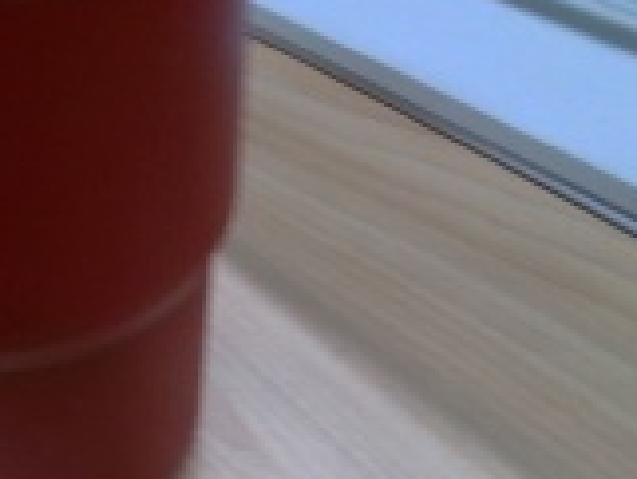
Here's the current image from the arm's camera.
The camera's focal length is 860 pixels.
How much is the distance from the spot at x=271, y=401 to the spot at x=532, y=271? (Unit: centimetres)

9.1 cm

How much is the distance from the spot at x=41, y=385 to the spot at x=81, y=120? (Unit: centimetres)

5.3 cm

How much is the distance from the spot at x=429, y=207 to the spot at x=456, y=219? (Unit: centimetres)

0.9 cm

Depth order question: does the spot at x=429, y=207 come after the spot at x=41, y=385 going away from the camera? Write 1 for yes and 0 for no.

1

Report the depth value at the spot at x=532, y=271. (Unit: centimetres)

26.2 cm

